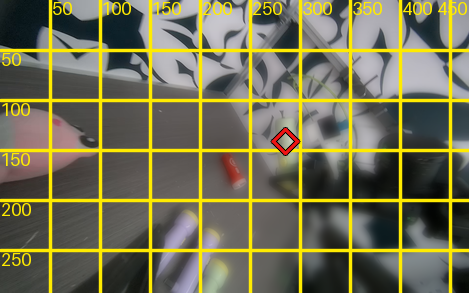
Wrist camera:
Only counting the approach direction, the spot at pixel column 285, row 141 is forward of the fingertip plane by 19.2 centimetres.
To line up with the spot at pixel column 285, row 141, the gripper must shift right.
